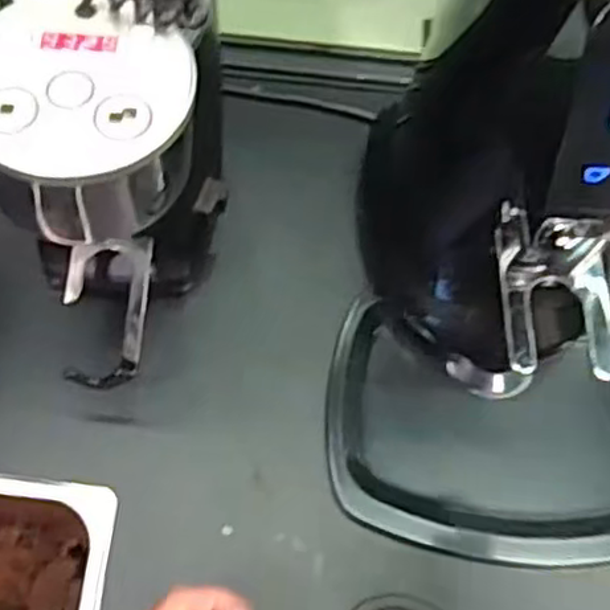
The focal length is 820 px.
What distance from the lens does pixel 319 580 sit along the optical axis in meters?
0.588

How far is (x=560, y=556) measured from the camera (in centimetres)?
59.2

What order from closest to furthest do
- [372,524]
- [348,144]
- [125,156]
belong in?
1. [125,156]
2. [372,524]
3. [348,144]

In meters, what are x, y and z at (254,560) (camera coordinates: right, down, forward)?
(-0.037, 0.177, 0.589)

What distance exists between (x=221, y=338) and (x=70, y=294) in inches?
5.31

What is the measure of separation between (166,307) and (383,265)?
18.0 cm

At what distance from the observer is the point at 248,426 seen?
63.5cm

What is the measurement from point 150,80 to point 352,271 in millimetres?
333

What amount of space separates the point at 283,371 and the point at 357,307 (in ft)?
0.267

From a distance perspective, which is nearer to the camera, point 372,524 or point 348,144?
point 372,524

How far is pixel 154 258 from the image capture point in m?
0.608

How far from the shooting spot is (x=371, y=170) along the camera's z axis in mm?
697

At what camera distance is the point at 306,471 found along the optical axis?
620mm

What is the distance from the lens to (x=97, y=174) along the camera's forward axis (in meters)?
0.382

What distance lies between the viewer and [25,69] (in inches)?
15.35

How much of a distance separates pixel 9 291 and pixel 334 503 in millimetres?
307

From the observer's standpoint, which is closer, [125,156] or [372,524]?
[125,156]

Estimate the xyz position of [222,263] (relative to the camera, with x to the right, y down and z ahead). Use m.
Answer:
(-0.070, -0.035, 0.688)

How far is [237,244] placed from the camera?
69.5cm

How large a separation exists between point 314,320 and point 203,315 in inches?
3.55

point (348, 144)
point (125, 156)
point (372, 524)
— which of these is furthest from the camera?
point (348, 144)

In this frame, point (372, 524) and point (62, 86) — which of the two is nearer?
point (62, 86)

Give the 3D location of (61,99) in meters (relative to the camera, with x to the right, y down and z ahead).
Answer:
(-0.120, -0.101, 0.386)
